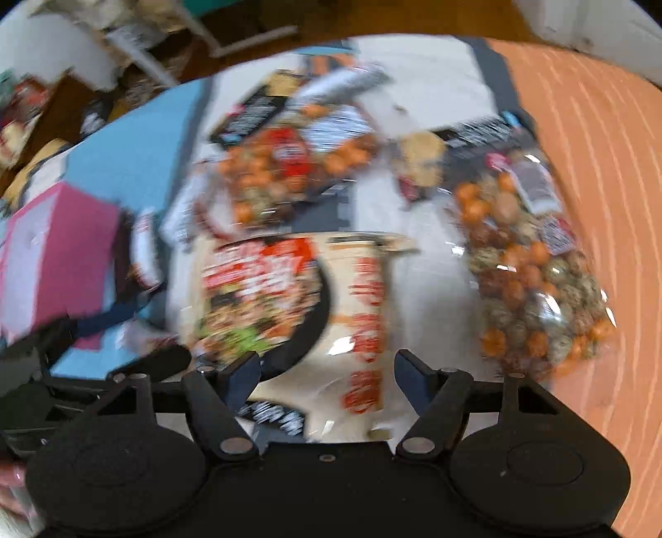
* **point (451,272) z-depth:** 185 mm
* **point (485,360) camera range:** 167 mm
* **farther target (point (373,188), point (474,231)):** point (373,188)
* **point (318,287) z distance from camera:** 170 mm
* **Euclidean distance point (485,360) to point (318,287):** 111 mm
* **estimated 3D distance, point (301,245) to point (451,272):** 96 mm
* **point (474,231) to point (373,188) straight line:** 83 mm
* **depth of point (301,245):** 180 mm
